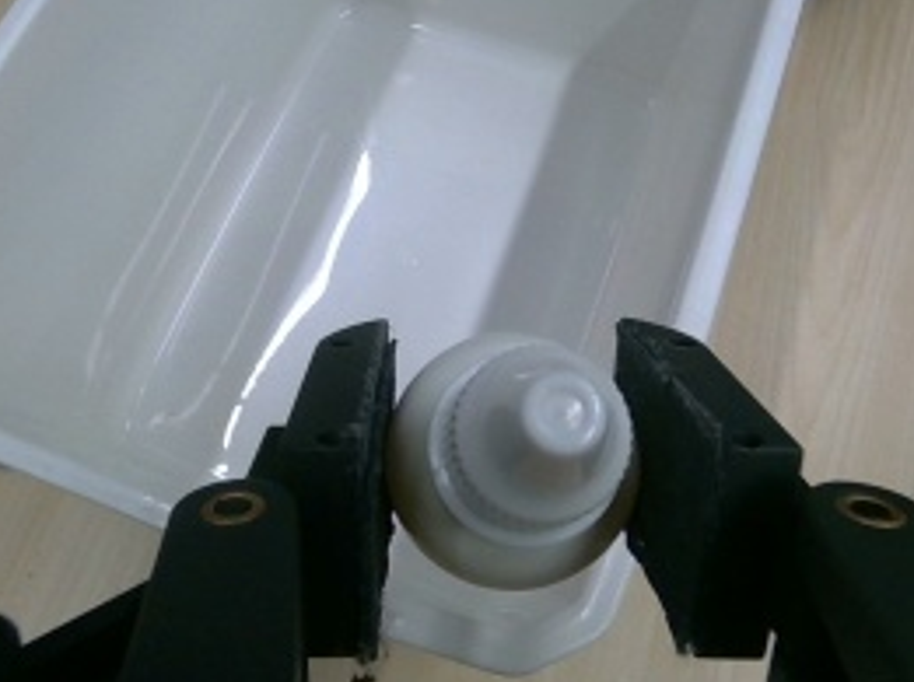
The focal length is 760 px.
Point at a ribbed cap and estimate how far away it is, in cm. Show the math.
Location: (513, 452)
Edge pixels: (537, 347), (537, 543)
Apparent size = 543 - 347 = 196 px
Real size ≈ 2.2 cm
Distance = focal length × real size / apparent size = 760 × 2.2 / 196 = 8.5 cm
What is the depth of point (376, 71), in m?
0.327
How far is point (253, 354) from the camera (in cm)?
28.8
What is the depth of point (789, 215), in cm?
30.4
